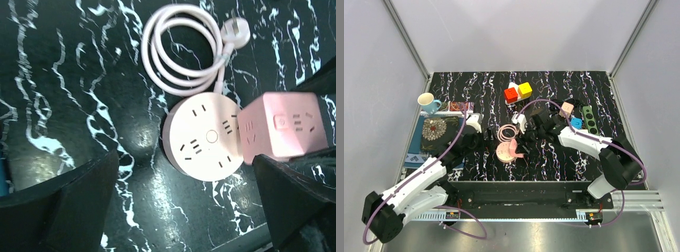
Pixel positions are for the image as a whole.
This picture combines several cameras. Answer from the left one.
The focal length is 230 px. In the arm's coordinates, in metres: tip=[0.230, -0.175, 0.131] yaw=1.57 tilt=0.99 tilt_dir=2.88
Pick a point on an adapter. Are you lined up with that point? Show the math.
Adapter: pixel (284, 124)
Where the gripper would land, going straight down: (148, 150)
Gap right in the image ≈ 0.099 m
Gap up in the image ≈ 0.026 m
Image right, in the arm's axes = (cos(yaw), sin(yaw)) = (cos(1.57), sin(1.57)) = (0.001, 1.000)
Image up, in the arm's axes = (-sin(yaw), cos(yaw)) = (-1.000, 0.001)
Move = gap right * image right + gap up * image up = 0.099 * (0.001, 1.000) + 0.026 * (-1.000, 0.001) = (-0.026, 0.099) m
Target = tip + move = (0.230, -0.175) + (-0.026, 0.099) = (0.204, -0.076) m
Distance to move = sqrt((-0.026)^2 + 0.099^2) = 0.102 m
Lined up (within 0.02 m)? 0.102 >= 0.02, so no
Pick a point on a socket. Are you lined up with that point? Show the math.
Socket: pixel (204, 140)
Where the gripper would land, going straight down: (148, 150)
Gap right in the image ≈ 0.055 m
Gap up in the image ≈ 0.013 m
Image right, in the arm's axes = (cos(yaw), sin(yaw)) = (cos(1.57), sin(1.57)) = (0.001, 1.000)
Image up, in the arm's axes = (-sin(yaw), cos(yaw)) = (-1.000, 0.001)
Move = gap right * image right + gap up * image up = 0.055 * (0.001, 1.000) + 0.013 * (-1.000, 0.001) = (-0.013, 0.055) m
Target = tip + move = (0.230, -0.175) + (-0.013, 0.055) = (0.217, -0.120) m
Distance to move = sqrt((-0.013)^2 + 0.055^2) = 0.057 m
Lined up (within 0.02 m)? 0.057 >= 0.02, so no
